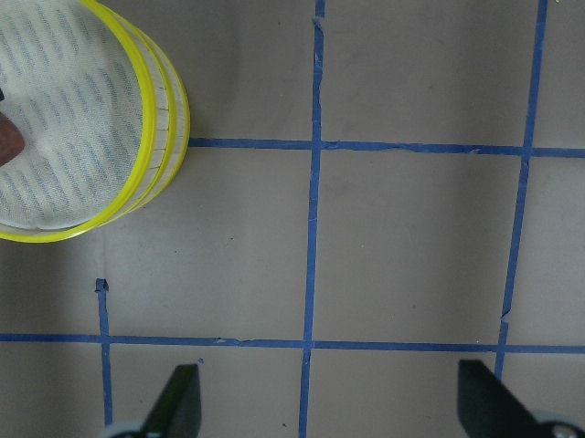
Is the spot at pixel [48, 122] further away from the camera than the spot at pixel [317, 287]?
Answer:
nope
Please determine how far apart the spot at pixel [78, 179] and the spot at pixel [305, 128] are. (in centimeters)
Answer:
23.4 centimetres
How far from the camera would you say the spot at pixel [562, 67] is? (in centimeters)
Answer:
45.7 centimetres
